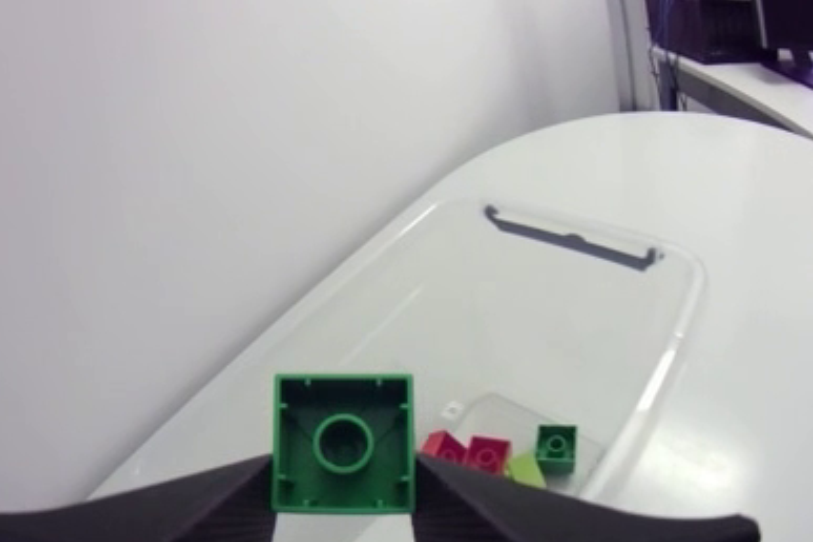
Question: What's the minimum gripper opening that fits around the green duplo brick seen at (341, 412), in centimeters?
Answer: Roughly 3.1 cm

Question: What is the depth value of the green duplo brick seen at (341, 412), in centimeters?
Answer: Roughly 11.0 cm

